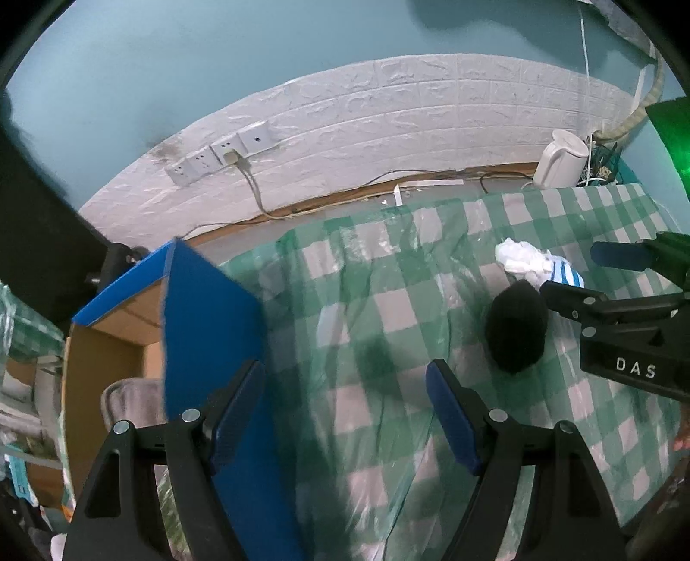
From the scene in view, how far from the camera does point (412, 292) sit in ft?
0.73

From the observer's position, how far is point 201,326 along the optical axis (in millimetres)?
149

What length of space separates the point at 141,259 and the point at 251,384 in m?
1.10

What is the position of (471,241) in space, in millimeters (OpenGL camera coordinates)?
(121, 47, -228)

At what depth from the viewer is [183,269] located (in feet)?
0.48

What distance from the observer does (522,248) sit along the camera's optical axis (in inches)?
7.29

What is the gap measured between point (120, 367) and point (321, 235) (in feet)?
0.99

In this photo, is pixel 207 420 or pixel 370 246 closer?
pixel 207 420

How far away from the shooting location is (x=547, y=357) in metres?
0.18

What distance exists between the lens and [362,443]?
173mm

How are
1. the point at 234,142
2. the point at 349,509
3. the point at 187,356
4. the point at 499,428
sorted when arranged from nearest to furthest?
the point at 499,428 → the point at 187,356 → the point at 349,509 → the point at 234,142

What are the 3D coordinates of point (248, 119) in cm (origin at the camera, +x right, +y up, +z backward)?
(-22.9, 41.4, -50.9)

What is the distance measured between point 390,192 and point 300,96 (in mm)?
391

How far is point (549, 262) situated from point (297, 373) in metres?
0.23

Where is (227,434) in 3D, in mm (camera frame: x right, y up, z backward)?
(-37, -46, -70)

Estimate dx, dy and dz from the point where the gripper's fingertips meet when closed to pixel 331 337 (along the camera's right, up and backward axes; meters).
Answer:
(-0.009, -0.002, -0.078)

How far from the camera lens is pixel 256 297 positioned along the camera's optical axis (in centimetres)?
24.1

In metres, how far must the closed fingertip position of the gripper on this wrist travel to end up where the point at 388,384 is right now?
0.08

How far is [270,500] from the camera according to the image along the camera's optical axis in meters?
0.13

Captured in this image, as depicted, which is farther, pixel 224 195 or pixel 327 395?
pixel 224 195

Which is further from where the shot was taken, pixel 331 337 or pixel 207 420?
pixel 331 337

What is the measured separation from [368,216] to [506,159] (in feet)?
2.40

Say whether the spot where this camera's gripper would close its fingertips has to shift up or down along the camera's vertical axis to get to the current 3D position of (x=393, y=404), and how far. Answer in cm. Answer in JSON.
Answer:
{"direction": "down", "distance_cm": 5.1}

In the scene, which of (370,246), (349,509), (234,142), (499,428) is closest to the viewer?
(499,428)

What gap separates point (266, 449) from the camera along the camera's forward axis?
0.536ft

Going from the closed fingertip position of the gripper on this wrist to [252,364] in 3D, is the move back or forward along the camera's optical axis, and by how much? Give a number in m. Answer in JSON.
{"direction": "back", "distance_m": 0.028}

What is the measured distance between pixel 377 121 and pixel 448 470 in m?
0.69
